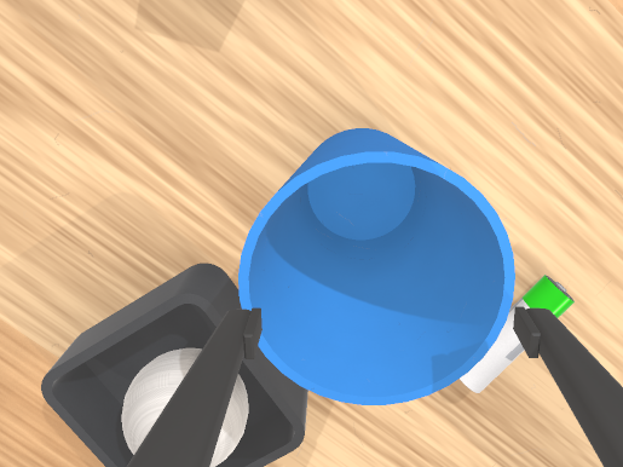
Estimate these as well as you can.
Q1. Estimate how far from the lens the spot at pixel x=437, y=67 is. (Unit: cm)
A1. 25.2 cm

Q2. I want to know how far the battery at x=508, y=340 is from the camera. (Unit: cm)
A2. 27.5 cm

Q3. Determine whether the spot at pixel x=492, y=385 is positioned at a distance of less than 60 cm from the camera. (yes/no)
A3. Yes

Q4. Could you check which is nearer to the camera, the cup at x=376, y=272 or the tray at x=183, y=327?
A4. The cup

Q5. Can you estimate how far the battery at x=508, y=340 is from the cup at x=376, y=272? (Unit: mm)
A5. 80 mm

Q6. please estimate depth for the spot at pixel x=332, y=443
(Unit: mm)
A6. 320 mm

